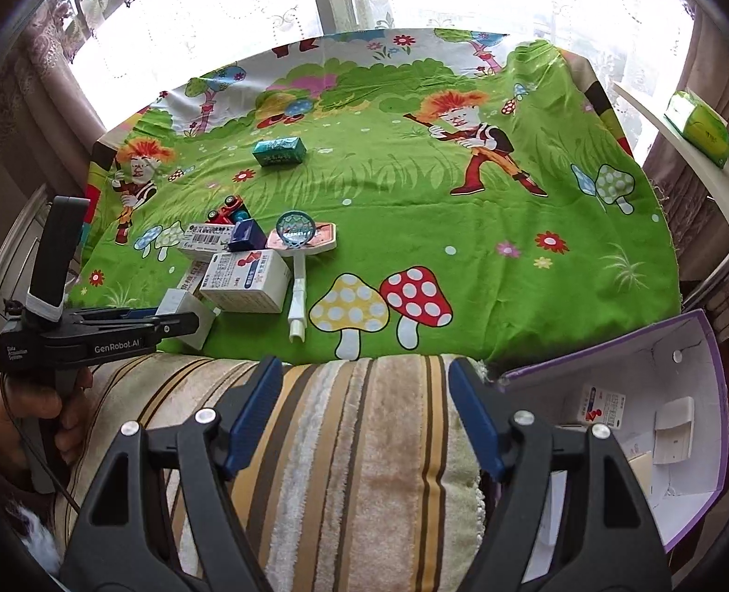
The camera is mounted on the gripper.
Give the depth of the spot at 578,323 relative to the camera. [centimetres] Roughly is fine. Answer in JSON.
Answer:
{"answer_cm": 19}
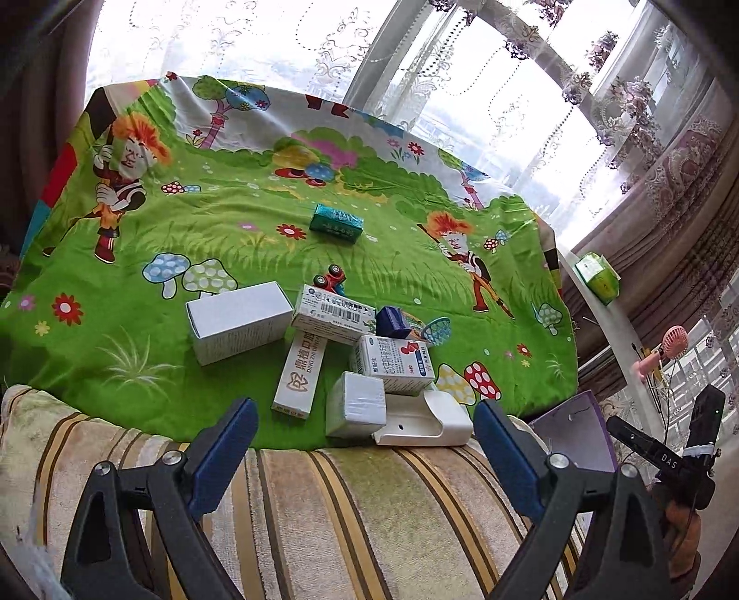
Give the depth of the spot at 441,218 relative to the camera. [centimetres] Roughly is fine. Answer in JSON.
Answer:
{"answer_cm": 56}
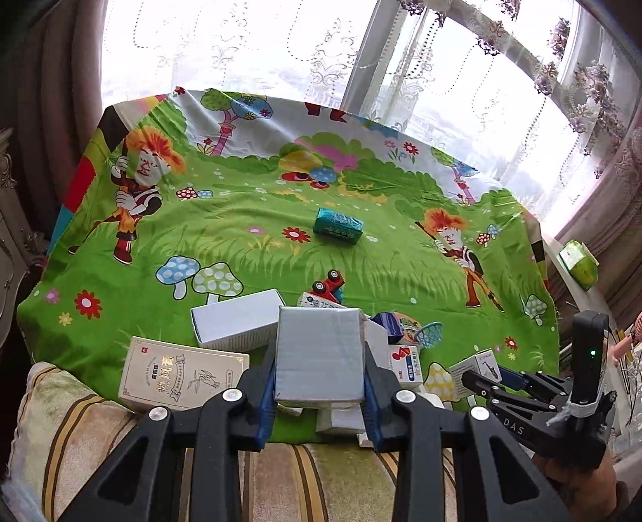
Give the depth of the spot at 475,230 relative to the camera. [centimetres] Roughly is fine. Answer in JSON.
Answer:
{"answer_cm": 51}
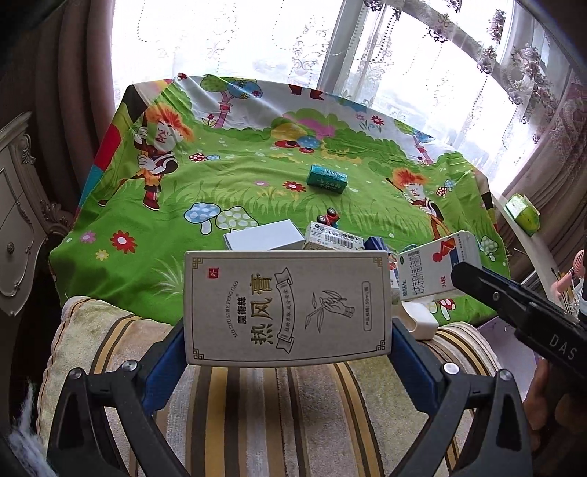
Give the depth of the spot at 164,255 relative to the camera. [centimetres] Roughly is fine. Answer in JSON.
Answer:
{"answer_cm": 23}
